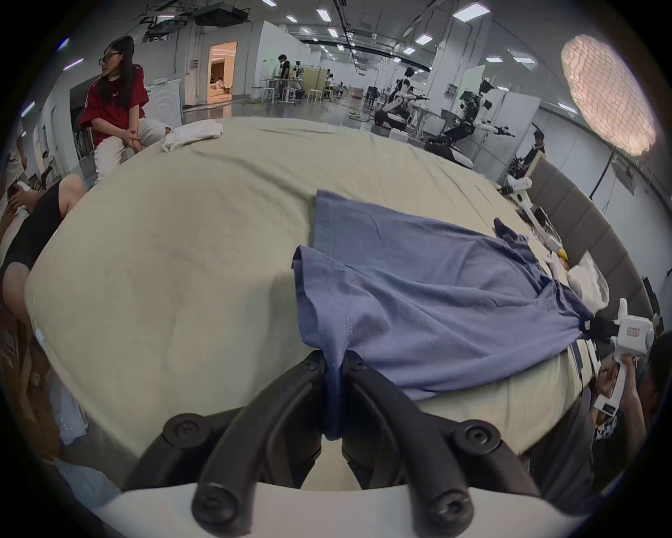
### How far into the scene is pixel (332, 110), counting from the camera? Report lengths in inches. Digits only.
148.4

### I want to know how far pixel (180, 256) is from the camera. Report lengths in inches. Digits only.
8.0

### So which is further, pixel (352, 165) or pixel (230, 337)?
pixel (352, 165)

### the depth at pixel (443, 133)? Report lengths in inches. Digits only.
78.7

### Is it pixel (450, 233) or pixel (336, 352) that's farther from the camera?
pixel (450, 233)

